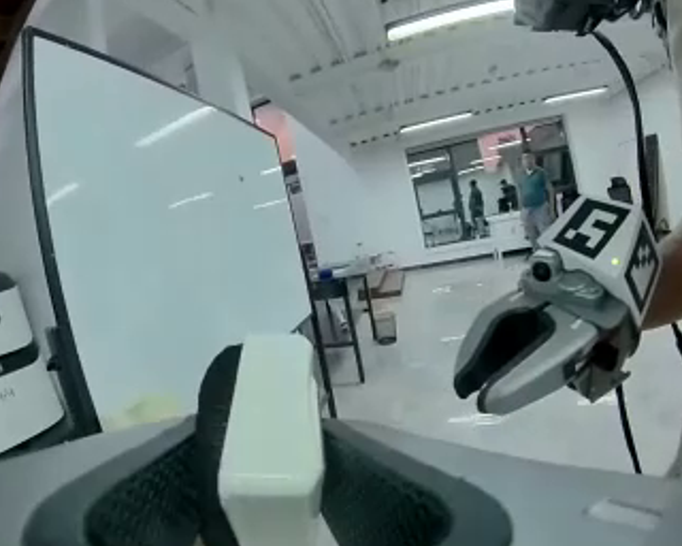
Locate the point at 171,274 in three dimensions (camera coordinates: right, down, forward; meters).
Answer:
(-0.386, 0.004, 0.668)

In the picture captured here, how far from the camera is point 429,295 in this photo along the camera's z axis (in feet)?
15.29

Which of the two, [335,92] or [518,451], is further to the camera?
[335,92]

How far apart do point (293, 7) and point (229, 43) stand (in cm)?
64.0

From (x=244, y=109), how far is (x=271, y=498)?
2.17 m

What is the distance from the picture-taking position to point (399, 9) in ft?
7.56

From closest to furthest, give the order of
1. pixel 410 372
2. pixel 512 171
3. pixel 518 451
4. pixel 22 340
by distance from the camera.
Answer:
pixel 22 340 < pixel 518 451 < pixel 410 372 < pixel 512 171

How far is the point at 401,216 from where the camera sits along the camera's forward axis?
5712 millimetres

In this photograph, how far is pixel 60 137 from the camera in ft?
1.35

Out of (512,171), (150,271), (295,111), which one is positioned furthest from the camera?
(512,171)

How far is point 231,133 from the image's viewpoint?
1.05 metres

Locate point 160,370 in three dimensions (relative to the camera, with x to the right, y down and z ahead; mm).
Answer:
(-370, 212, 590)

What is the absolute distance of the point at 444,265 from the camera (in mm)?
5853

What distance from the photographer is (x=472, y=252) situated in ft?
18.86

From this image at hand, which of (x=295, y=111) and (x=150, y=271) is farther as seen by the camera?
(x=295, y=111)

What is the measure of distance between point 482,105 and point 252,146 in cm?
544.8

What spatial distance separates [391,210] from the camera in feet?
18.73

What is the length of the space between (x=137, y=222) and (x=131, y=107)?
291 mm

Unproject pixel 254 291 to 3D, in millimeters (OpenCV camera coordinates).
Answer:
(-285, 62, 1045)

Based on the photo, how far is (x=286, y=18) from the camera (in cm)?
209.6

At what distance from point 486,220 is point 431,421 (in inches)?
179.32

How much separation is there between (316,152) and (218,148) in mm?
4982
